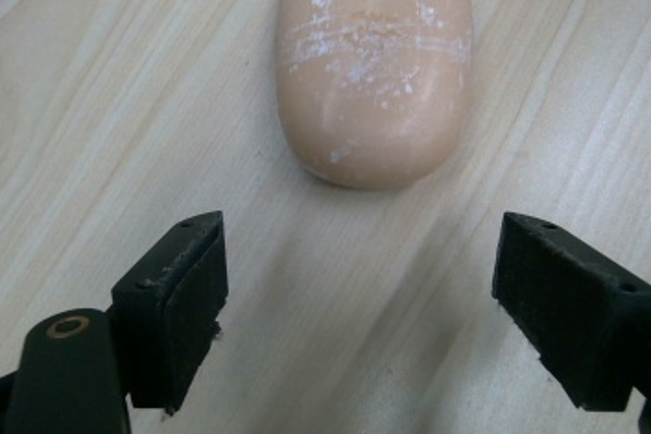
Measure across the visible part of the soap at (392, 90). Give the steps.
Real size ≈ 5.3 cm
Endpoints: (277, 90), (467, 90)
Apparent size = 467 - 277 = 190 px
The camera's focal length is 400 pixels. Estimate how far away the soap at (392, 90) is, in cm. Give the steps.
Depth = focal length · real size / apparent size = 400 · 5.3 / 190 = 11.2 cm
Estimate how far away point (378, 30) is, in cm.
10.8
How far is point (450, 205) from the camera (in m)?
0.13
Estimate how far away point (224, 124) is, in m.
0.14
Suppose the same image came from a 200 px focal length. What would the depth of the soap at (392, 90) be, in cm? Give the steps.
Depth = focal length · real size / apparent size = 200 · 5.3 / 190 = 5.6 cm
